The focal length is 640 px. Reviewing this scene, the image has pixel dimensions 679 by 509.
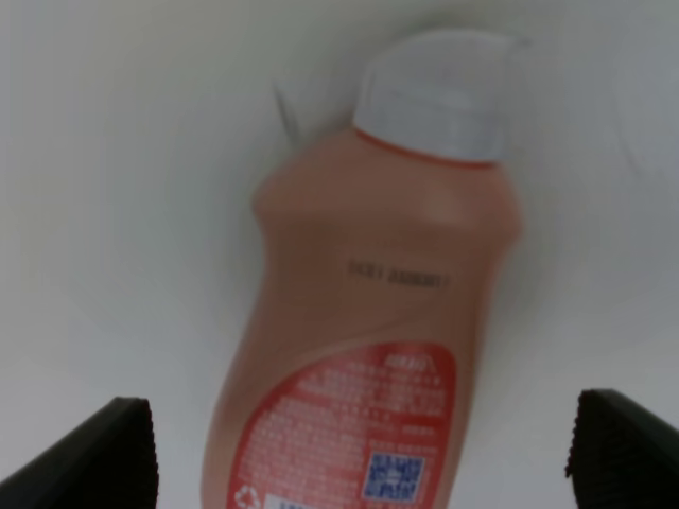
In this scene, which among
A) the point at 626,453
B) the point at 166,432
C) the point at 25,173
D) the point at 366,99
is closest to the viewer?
the point at 626,453

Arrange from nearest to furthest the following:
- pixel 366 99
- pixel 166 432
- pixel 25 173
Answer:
1. pixel 366 99
2. pixel 25 173
3. pixel 166 432

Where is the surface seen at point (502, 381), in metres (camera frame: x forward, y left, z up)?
(0.158, -0.038, -0.030)

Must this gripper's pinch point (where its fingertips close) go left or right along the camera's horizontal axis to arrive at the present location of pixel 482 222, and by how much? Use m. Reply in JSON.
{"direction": "right", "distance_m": 0.022}

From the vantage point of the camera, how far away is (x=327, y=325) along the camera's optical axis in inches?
4.84

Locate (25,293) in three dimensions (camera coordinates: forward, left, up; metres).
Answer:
(0.159, 0.078, -0.008)

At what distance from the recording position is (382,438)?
0.13 m

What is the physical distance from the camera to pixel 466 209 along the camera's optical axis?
0.377 feet

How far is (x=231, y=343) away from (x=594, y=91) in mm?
100

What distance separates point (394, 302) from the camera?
12.0 cm

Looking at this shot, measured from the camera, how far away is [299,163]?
0.13 m

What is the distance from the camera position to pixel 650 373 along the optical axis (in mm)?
154

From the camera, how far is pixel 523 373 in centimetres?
15.7

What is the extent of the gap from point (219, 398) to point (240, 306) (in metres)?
0.02

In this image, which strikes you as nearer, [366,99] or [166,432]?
[366,99]

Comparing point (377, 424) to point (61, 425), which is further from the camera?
point (61, 425)

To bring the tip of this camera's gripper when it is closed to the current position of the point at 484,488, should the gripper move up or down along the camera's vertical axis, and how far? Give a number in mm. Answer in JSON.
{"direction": "down", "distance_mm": 30}

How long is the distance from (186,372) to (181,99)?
0.07 m

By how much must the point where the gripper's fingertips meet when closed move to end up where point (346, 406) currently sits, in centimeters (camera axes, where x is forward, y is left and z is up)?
(0.2, 0.3, 0.1)

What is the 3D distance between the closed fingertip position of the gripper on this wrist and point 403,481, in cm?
2.0

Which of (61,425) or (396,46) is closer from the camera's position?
(396,46)

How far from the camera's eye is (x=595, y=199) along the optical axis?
140 mm

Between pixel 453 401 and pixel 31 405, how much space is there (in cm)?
11.2

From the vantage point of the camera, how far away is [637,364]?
15.3cm

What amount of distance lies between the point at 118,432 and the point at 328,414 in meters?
0.04

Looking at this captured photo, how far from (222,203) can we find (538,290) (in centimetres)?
7.5

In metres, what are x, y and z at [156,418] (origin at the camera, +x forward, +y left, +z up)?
(0.169, 0.049, -0.042)
